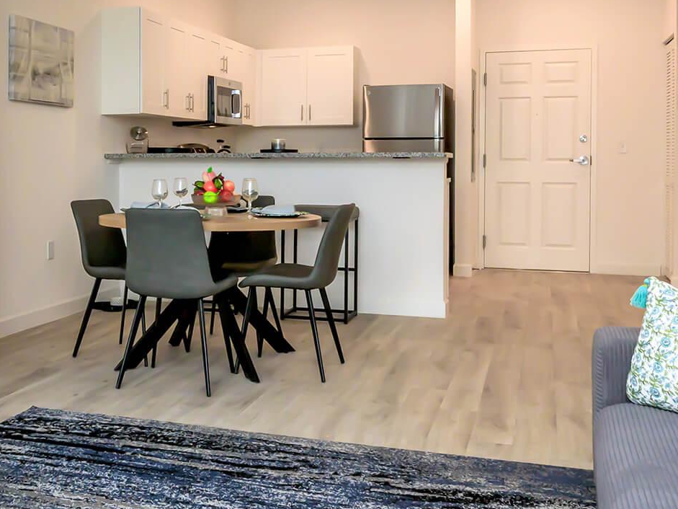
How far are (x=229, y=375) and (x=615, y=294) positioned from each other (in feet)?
12.6

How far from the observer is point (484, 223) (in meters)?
8.43

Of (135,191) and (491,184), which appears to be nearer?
(135,191)

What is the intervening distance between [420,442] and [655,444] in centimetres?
138

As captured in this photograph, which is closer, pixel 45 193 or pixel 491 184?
pixel 45 193

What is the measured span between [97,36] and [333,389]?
128 inches

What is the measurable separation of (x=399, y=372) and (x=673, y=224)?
12.7 feet

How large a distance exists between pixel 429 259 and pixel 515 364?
1450mm

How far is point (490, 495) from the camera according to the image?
2.74 metres

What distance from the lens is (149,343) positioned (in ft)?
13.7

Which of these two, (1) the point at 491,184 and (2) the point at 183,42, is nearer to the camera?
(2) the point at 183,42

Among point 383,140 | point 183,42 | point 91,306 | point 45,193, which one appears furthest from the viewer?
point 383,140

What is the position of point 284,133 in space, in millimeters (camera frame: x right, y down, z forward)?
(-562, -1199, 8469)

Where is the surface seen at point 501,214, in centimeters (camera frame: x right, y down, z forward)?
(147, -39, 842)

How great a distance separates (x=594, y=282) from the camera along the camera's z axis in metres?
7.65

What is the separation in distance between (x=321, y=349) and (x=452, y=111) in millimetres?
3585

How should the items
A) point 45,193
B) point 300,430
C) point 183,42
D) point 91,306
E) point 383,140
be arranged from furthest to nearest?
point 383,140 > point 183,42 > point 45,193 > point 91,306 > point 300,430

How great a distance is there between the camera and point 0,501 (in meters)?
2.48

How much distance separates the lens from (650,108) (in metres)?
7.94

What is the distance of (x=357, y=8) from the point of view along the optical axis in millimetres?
8272

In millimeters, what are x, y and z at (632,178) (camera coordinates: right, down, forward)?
(2517, -687, 8057)

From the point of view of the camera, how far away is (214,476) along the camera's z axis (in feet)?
9.14

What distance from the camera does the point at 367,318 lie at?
581 centimetres
